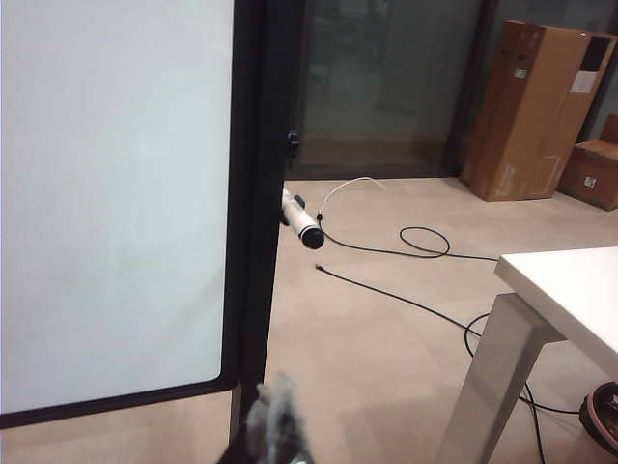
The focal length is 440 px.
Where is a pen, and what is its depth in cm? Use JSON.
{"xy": [303, 222], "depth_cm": 29.0}
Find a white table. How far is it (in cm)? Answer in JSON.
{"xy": [570, 285], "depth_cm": 44.9}
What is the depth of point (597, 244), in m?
2.340
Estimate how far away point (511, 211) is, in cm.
259.0
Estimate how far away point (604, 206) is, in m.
2.796
